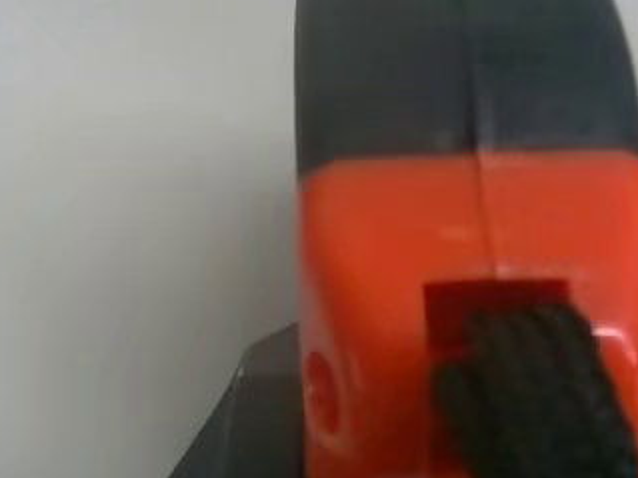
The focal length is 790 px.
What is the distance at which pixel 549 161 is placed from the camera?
0.064m

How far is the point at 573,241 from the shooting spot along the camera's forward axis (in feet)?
0.200

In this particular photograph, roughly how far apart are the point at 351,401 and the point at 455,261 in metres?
0.013

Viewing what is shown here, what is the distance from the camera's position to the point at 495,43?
0.069m

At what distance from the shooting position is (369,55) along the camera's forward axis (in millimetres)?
70

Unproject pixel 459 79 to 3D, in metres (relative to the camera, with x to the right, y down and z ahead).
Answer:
(0.012, -0.013, 0.067)

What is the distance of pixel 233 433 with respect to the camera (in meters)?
0.071

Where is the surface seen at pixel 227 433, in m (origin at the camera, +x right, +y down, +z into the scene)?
(-0.008, 0.018, 0.071)

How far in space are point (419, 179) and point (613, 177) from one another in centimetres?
1.6

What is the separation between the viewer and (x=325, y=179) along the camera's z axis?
0.066 meters

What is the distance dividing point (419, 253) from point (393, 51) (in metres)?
0.020

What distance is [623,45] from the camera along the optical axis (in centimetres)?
7.3

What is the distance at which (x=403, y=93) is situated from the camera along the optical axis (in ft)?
0.221

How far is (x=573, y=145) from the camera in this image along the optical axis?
6.5 centimetres

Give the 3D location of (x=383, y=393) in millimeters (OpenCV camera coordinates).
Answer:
(5, 12, 60)
